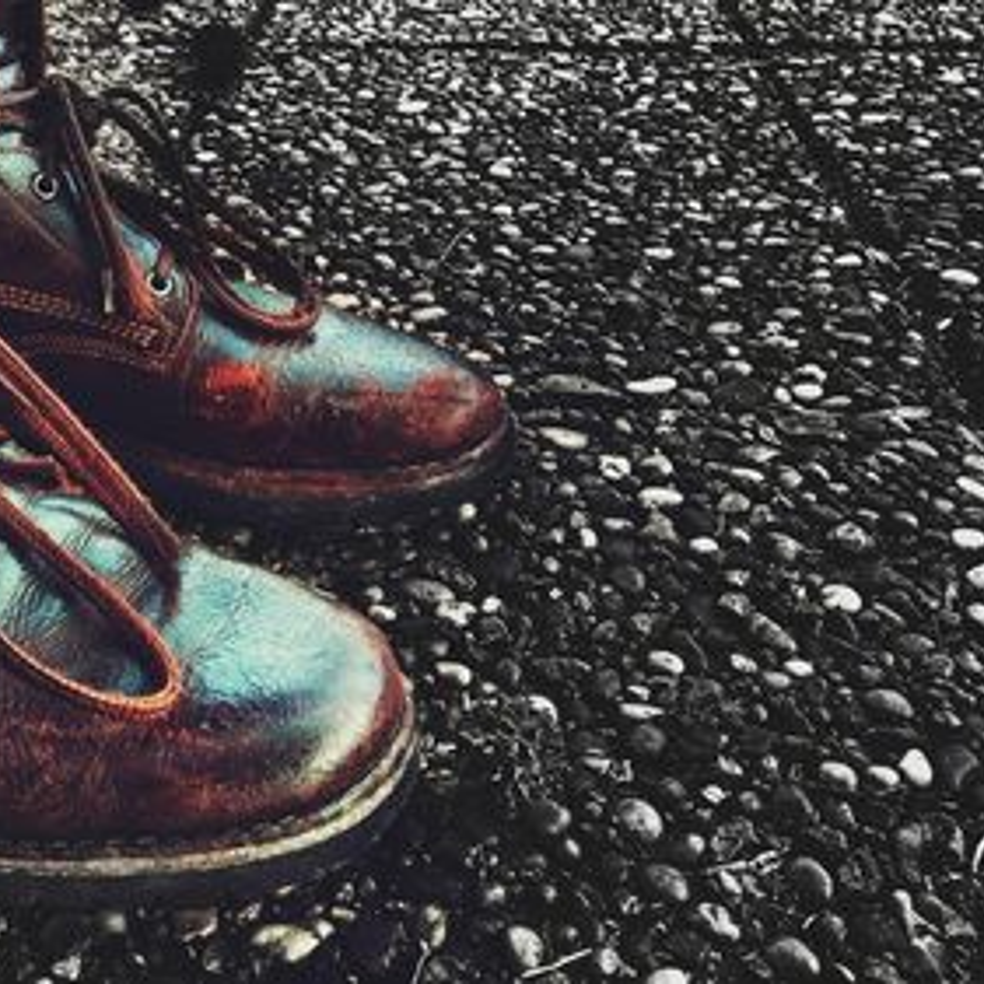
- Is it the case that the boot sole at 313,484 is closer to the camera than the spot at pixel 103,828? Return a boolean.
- false
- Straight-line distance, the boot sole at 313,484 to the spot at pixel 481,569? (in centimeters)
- 5.5 cm
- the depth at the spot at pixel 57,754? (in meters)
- 0.441 m
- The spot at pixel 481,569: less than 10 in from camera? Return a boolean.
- false
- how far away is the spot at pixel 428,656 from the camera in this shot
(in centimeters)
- 52.8 cm
